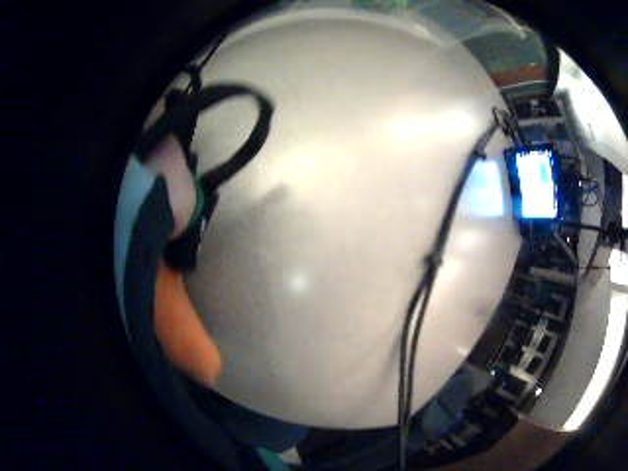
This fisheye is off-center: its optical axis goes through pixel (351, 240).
Work out how far pixel (395,222) is from the camera's viewpoint. (in inches) Roughly is fine. Return JSON. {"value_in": 4}
What depth would a depth sensor at the camera report for pixel (432,279) in inches? Roughly is fine. Return JSON. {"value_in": 4}
Depth reading at pixel (369,281) in inches? Roughly is fine. Return JSON. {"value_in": 4}
Camera-to-pixel (254,254) range in inches? Roughly is fine. Return JSON. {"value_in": 3}
Could you check which is nearer to the camera, pixel (348,177) or pixel (387,291)? Return JSON. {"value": "pixel (348,177)"}
I'm wondering how far pixel (432,279) is from pixel (348,177). (in inches) Roughly is fine. Return JSON. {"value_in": 4}
What's the z-distance of pixel (352,320) from the camera in inches? Roughly is fine. Return JSON. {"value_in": 4}
Pixel (369,281) and pixel (254,254): distance in inches? Roughly is fine. Return JSON. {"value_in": 3}
